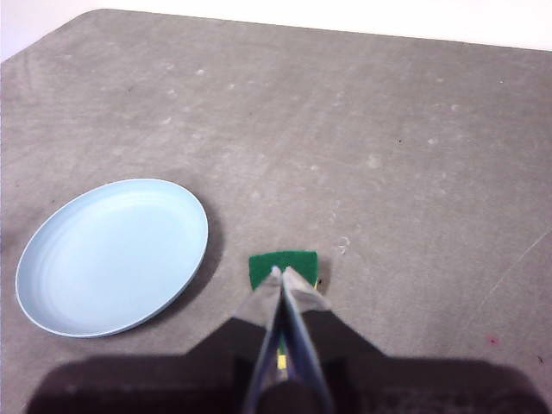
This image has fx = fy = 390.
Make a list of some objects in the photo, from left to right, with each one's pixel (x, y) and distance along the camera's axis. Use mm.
- light blue plate: [116, 255], 436 mm
- green sponge: [304, 262], 369 mm

